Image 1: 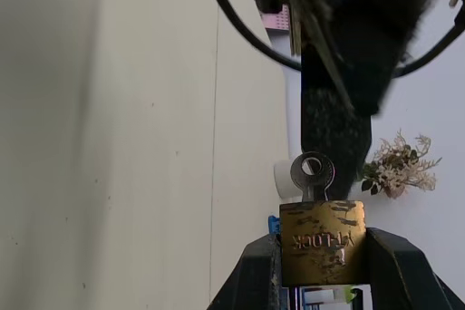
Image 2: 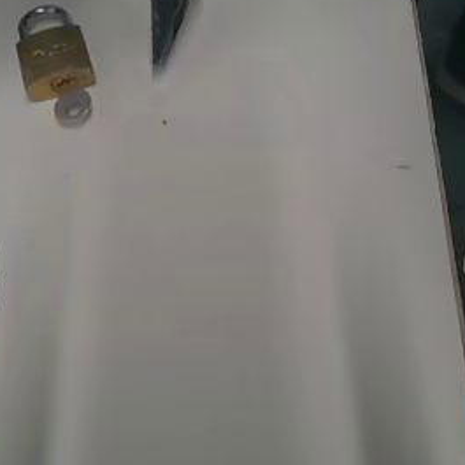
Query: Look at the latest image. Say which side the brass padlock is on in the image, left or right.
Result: Left.
